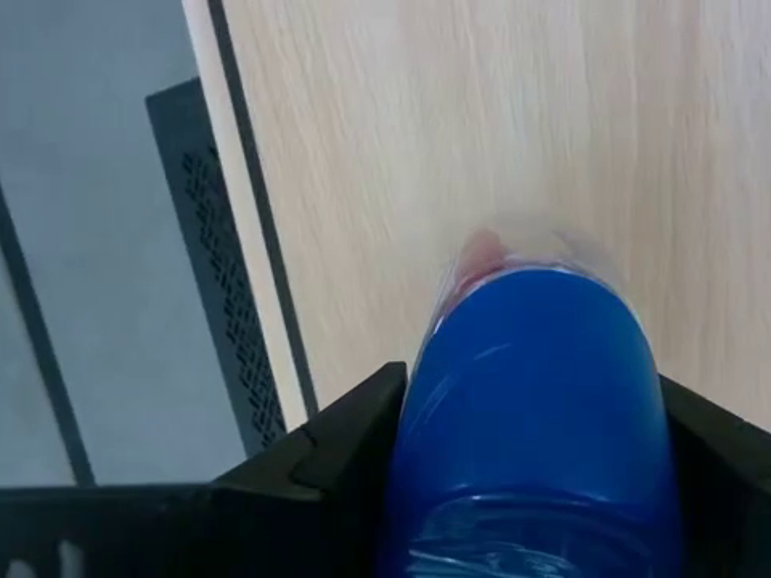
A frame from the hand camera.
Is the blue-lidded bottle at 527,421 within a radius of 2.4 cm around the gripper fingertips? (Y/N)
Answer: N.
